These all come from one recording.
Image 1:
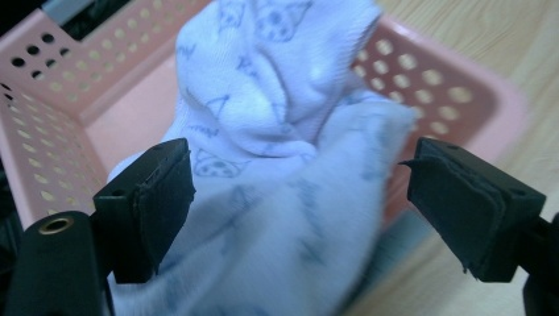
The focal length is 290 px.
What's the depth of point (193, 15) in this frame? 11 inches
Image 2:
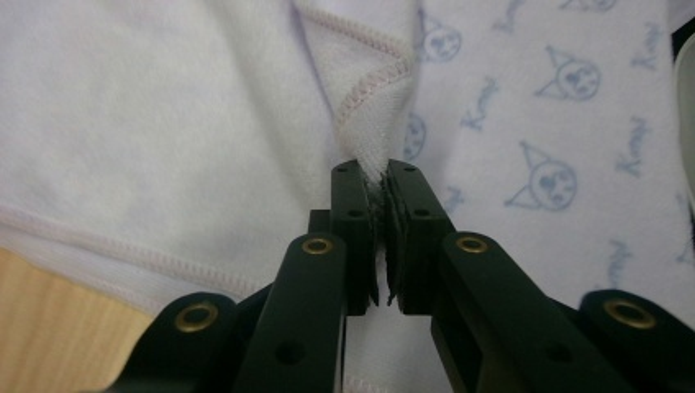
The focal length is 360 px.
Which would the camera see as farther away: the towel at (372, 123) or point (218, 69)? point (218, 69)
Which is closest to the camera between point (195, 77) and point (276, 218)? point (276, 218)
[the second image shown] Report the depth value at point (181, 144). 6 inches
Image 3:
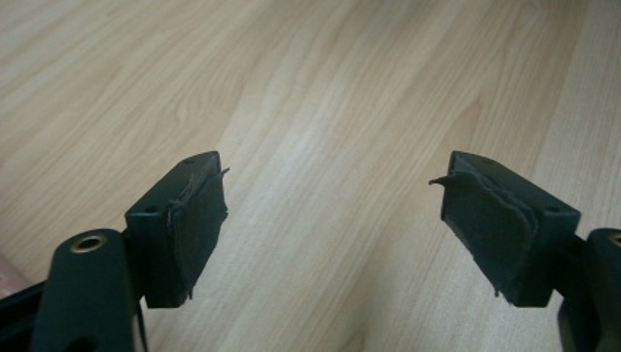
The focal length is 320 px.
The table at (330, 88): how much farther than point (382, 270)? 2 inches
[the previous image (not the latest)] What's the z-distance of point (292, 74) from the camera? 6 inches
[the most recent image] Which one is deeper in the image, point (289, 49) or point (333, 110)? point (289, 49)
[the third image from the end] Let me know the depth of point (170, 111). 10 inches
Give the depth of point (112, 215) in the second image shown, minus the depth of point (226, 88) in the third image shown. -3 inches
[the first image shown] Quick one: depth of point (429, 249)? 7 inches
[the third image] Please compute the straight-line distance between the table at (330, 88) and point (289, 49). 2 inches
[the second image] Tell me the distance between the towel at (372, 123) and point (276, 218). 2 inches
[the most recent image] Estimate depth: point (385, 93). 8 inches
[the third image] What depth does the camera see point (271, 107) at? 8 inches
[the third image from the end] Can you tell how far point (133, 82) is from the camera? 11 inches
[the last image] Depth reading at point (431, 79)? 8 inches
